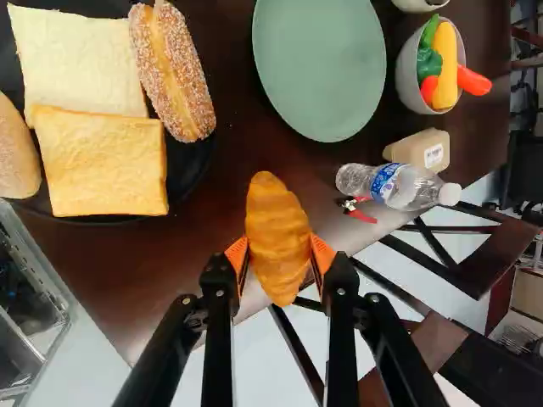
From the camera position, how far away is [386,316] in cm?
11.0

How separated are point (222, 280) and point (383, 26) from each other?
0.509 meters

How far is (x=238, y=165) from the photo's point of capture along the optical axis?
1.007 ft

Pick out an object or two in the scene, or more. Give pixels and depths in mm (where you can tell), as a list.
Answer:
- vegetable bowl (407, 72): 351 mm
- water bottle (394, 185)
- small tan block (418, 151): 378 mm
- dark plate (193, 164): 269 mm
- croissant (276, 223): 170 mm
- empty green plate (321, 67): 327 mm

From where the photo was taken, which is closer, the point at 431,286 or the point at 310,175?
the point at 310,175

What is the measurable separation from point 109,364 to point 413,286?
2.269 metres

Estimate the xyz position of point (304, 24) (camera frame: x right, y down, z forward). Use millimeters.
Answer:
(37, -281, 301)

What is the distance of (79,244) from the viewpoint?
24.3 centimetres

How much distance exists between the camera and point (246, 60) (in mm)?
284

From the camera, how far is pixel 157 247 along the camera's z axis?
0.281 metres

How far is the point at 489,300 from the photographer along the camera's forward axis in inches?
110.89

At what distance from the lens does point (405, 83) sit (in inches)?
14.37

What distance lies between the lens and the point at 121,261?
26.6 cm

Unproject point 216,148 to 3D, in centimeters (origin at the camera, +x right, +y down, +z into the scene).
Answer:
(-8.9, -8.8, 28.9)

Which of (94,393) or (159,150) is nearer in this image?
(159,150)

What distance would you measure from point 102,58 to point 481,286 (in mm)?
793

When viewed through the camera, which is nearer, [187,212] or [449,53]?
[187,212]

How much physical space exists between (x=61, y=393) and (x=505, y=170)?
3.852 meters
